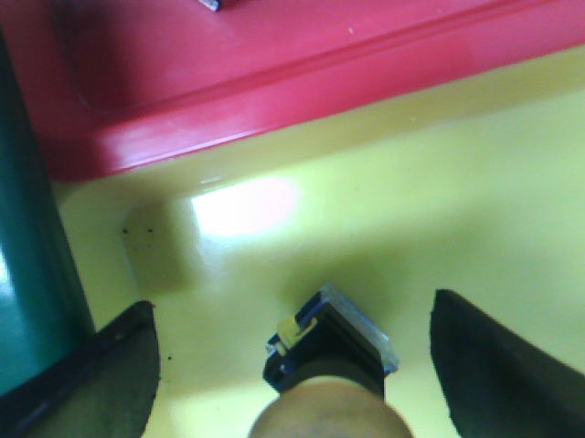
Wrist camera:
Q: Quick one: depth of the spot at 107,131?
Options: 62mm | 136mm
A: 136mm
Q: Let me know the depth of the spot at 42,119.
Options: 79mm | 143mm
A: 143mm
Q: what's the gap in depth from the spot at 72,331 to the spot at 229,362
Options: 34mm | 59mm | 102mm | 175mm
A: 59mm
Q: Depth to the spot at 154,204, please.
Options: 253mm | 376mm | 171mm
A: 171mm
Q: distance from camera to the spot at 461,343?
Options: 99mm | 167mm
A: 99mm
